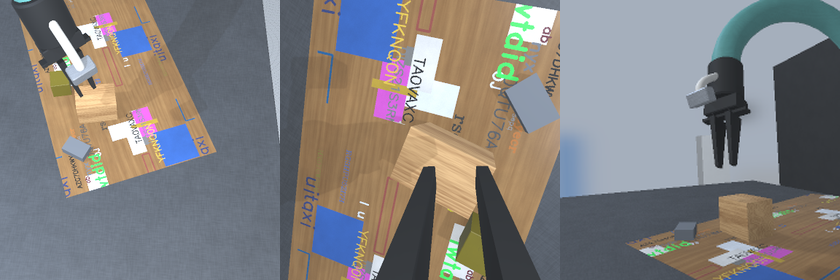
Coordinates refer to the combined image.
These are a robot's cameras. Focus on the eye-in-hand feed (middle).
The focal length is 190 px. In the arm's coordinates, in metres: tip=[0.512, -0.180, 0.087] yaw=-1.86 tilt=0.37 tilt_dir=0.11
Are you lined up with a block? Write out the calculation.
Block: pixel (447, 163)
Spot straight below the gripper: (465, 154)
Error right in the image ≈ -0.015 m
Error up in the image ≈ -0.009 m
Image right, in the arm's axes = (cos(yaw), sin(yaw)) = (cos(-1.86), sin(-1.86)) = (-0.285, -0.958)
Image up, in the arm's axes = (-sin(yaw), cos(yaw)) = (0.958, -0.285)
Move = error right · image right + error up · image up = -0.015 · (-0.285, -0.958) + (-0.009) · (0.958, -0.285) = (-0.004, 0.017) m
Target = tip + move = (0.512, -0.180) + (-0.004, 0.017) = (0.508, -0.163) m
Length of the move = √((-0.004)² + 0.017²) = 0.017 m
Lined up (within 0.02 m)? 0.017 < 0.02, so yes
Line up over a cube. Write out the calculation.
Cube: pixel (471, 246)
Spot straight below the gripper: (465, 154)
Error right in the image ≈ 0.004 m
Error up in the image ≈ -0.101 m
Image right, in the arm's axes = (cos(yaw), sin(yaw)) = (cos(-1.86), sin(-1.86)) = (-0.285, -0.958)
Image up, in the arm's axes = (-sin(yaw), cos(yaw)) = (0.958, -0.285)
Move = error right · image right + error up · image up = 0.004 · (-0.285, -0.958) + (-0.101) · (0.958, -0.285) = (-0.098, 0.025) m
Target = tip + move = (0.512, -0.180) + (-0.098, 0.025) = (0.414, -0.155) m
Length of the move = √((-0.098)² + 0.025²) = 0.101 m
Lined up already (within 0.02 m)? 0.101 ≥ 0.02, so no
